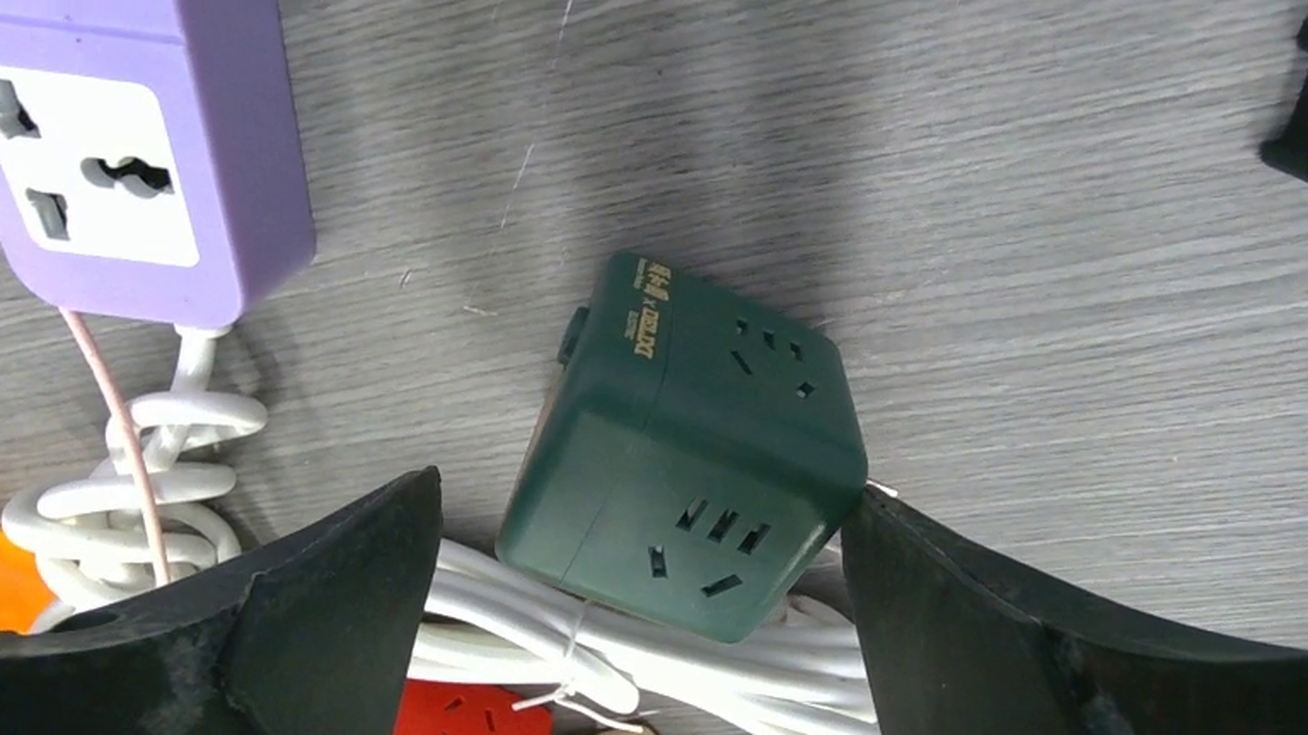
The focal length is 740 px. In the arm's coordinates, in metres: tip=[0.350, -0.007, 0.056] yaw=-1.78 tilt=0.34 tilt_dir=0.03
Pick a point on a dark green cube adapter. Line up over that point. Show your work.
Dark green cube adapter: pixel (694, 468)
Where the gripper would land: (636, 494)
Error right in the image ≈ 0.012 m
Error up in the image ≈ 0.018 m
Image right, in the arm's axes = (cos(yaw), sin(yaw)) = (cos(-1.78), sin(-1.78)) = (-0.208, -0.978)
Image up, in the arm's axes = (-sin(yaw), cos(yaw)) = (0.978, -0.208)
Move = error right · image right + error up · image up = 0.012 · (-0.208, -0.978) + 0.018 · (0.978, -0.208) = (0.015, -0.015) m
Target = tip + move = (0.350, -0.007) + (0.015, -0.015) = (0.365, -0.022) m
Length of the move = √(0.015² + (-0.015)²) = 0.021 m
Lined up before moving (within 0.02 m)? 0.021 ≥ 0.02, so no
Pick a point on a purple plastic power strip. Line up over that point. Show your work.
Purple plastic power strip: pixel (198, 50)
Where the gripper would land: (636, 494)
Error right in the image ≈ -0.075 m
Error up in the image ≈ 0.080 m
Image right, in the arm's axes = (cos(yaw), sin(yaw)) = (cos(-1.78), sin(-1.78)) = (-0.208, -0.978)
Image up, in the arm's axes = (-sin(yaw), cos(yaw)) = (0.978, -0.208)
Move = error right · image right + error up · image up = -0.075 · (-0.208, -0.978) + 0.080 · (0.978, -0.208) = (0.094, 0.057) m
Target = tip + move = (0.350, -0.007) + (0.094, 0.057) = (0.444, 0.050) m
Length of the move = √(0.094² + 0.057²) = 0.110 m
Lined up before moving (within 0.02 m)? 0.110 ≥ 0.02, so no
